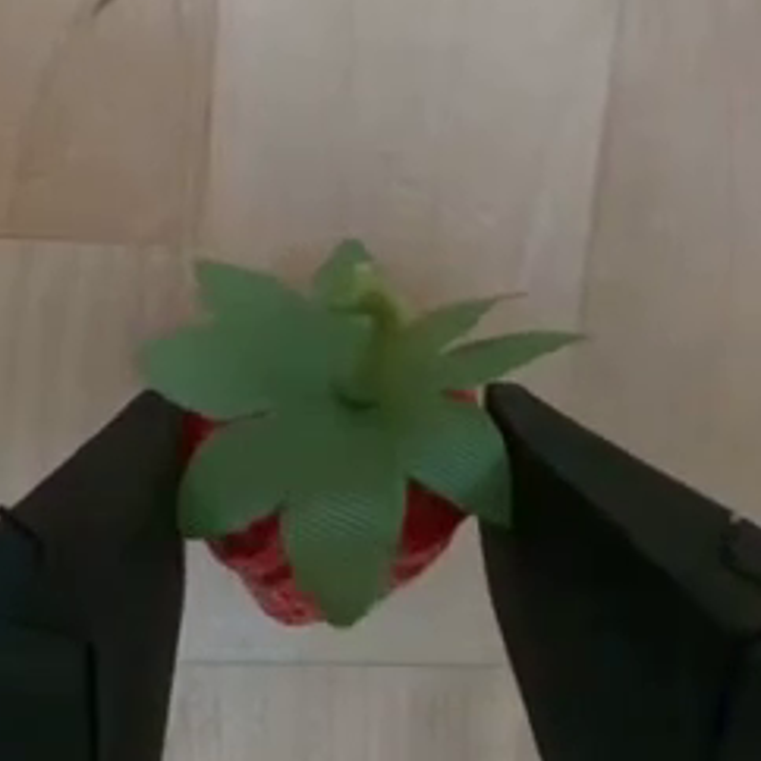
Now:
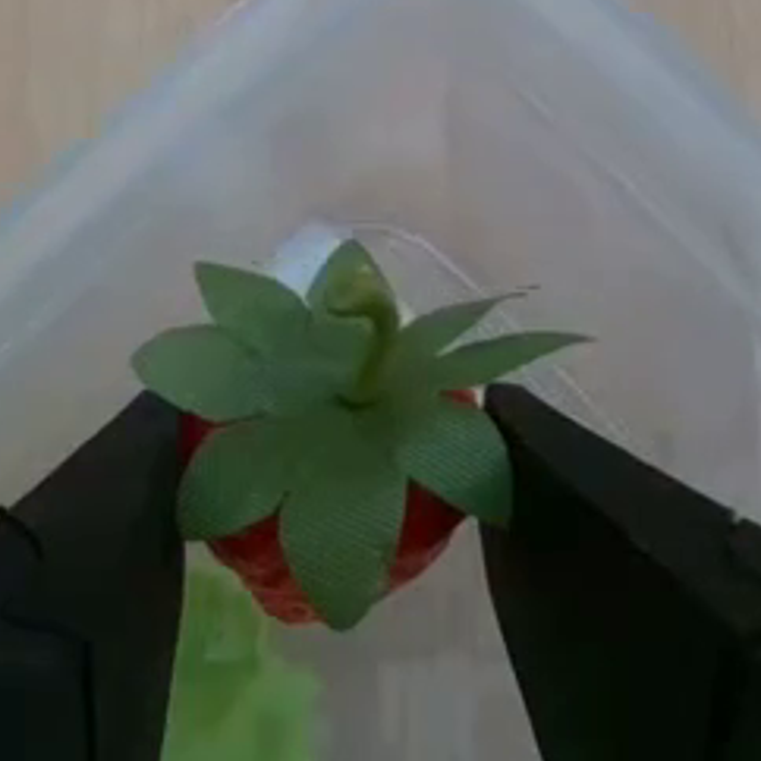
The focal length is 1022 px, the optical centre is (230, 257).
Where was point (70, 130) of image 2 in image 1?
out of view
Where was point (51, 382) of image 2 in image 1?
out of view
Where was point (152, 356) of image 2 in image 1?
moved
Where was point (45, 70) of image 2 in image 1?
out of view
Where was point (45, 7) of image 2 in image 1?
out of view
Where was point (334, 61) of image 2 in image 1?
out of view
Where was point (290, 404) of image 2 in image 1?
moved
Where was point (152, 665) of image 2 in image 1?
on the gripper
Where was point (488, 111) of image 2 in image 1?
out of view
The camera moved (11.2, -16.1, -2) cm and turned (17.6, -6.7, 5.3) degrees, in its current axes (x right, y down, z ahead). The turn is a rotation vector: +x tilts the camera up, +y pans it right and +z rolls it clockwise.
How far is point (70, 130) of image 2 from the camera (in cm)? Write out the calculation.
Match in image 1: out of view, so can't triangulate
Depth by eye ~ 16.4 cm
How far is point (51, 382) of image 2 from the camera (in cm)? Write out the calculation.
Match in image 1: out of view, so can't triangulate
Depth by eye ~ 15.8 cm
